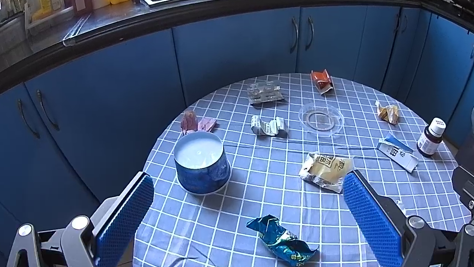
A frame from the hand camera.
Which one is closer up, the blue foil snack bag or the tan wrapper at (388, 113)? Tell me briefly. Closer: the blue foil snack bag
Could a parallel gripper set to 120 mm close around the blue cup? Reply YES or NO. YES
Looking at this photo, what's the depth of the blue cup? Tell me briefly. That's 282 mm.
